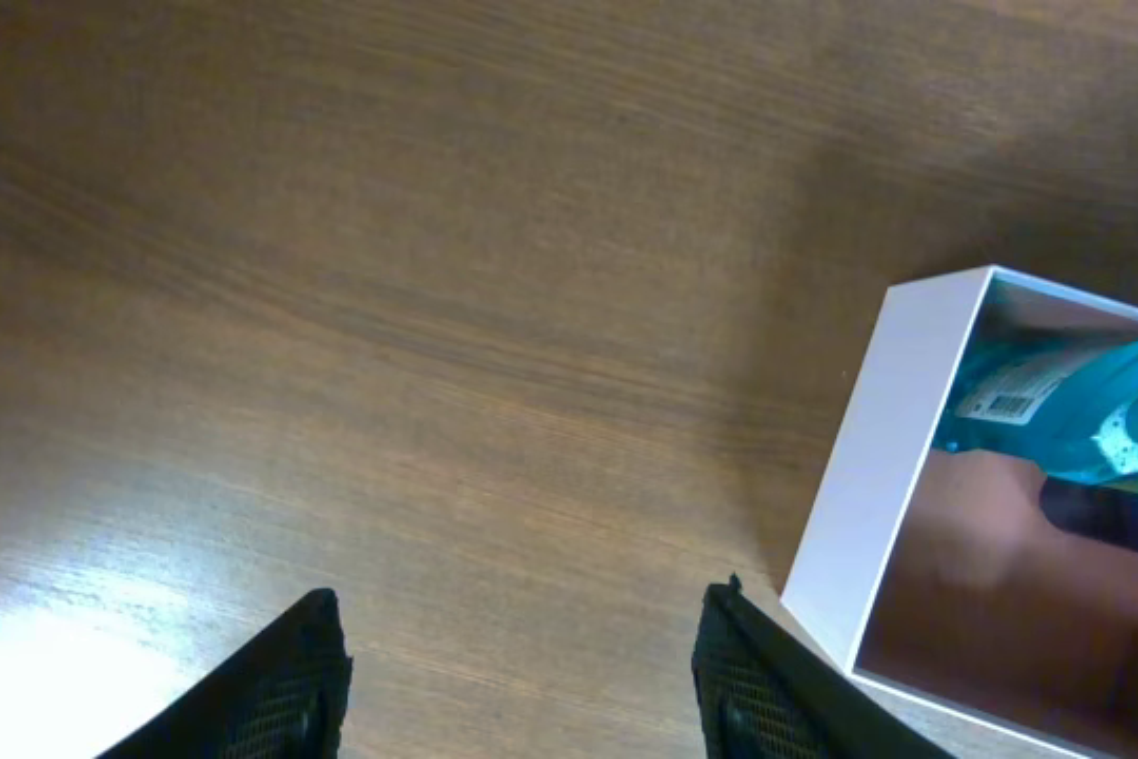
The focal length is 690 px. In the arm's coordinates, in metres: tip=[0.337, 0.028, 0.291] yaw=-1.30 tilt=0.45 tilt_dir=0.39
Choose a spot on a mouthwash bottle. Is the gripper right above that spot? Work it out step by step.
Mouthwash bottle: pixel (1080, 403)
Going straight down, the gripper lands at: (556, 437)
Offset right in the image ≈ 0.208 m
Offset up in the image ≈ 0.026 m
Image right, in the arm's axes = (cos(yaw), sin(yaw)) = (cos(-1.30), sin(-1.30)) = (0.267, -0.964)
Image up, in the arm's axes = (-sin(yaw), cos(yaw)) = (0.964, 0.267)
Move = offset right × image right + offset up × image up = 0.208 × (0.267, -0.964) + 0.026 × (0.964, 0.267) = (0.081, -0.194) m
Goal = tip + move = (0.337, 0.028) + (0.081, -0.194) = (0.418, -0.166) m
Distance to move = √(0.081² + (-0.194)²) = 0.210 m
Lined up (within 0.02 m)? 0.210 ≥ 0.02, so no
